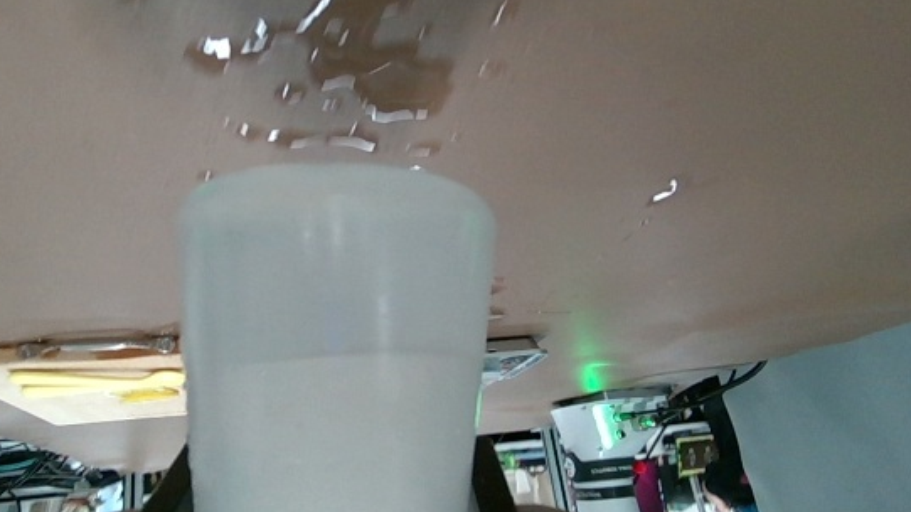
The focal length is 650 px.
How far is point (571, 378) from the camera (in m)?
1.02
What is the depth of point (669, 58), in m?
0.25
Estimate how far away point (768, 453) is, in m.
1.90
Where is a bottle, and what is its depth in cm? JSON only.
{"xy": [337, 357], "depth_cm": 11.7}
